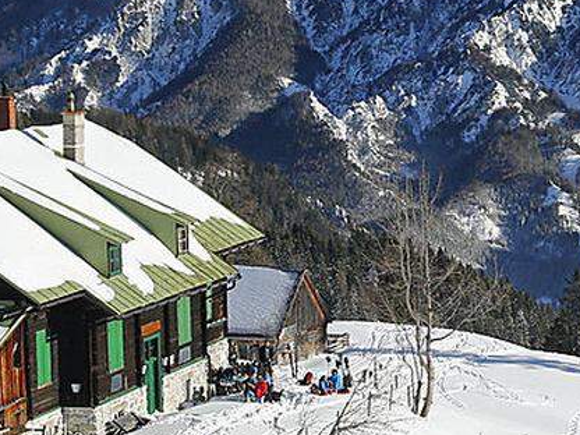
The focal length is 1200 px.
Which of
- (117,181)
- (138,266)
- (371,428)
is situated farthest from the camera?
(117,181)

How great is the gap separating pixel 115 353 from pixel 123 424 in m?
2.36

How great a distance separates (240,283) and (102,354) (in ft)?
55.8

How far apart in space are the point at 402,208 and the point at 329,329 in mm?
29641

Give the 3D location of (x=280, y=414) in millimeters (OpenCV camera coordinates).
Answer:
(-283, 6498, 39788)

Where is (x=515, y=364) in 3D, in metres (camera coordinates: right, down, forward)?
(11.90, 7.78, 63.07)

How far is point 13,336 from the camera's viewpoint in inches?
1409

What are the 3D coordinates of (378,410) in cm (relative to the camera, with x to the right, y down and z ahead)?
(295, 641, 3990)

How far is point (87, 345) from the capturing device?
38.2 meters

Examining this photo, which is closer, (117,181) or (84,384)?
(84,384)

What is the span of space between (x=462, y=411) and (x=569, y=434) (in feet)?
14.3

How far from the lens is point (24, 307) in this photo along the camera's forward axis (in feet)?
117

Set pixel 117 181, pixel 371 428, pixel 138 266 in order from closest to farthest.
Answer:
pixel 371 428 → pixel 138 266 → pixel 117 181

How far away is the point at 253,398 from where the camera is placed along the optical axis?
145 ft

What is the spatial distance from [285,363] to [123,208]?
42.2 ft

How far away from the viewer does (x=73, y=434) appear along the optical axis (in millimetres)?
37449

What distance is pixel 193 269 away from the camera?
4475cm

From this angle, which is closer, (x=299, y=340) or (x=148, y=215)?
(x=148, y=215)

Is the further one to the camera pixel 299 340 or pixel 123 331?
pixel 299 340

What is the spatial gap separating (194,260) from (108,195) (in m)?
4.09

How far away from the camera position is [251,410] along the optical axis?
135 ft

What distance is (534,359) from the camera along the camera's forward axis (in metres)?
66.0

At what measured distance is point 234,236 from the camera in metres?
52.1
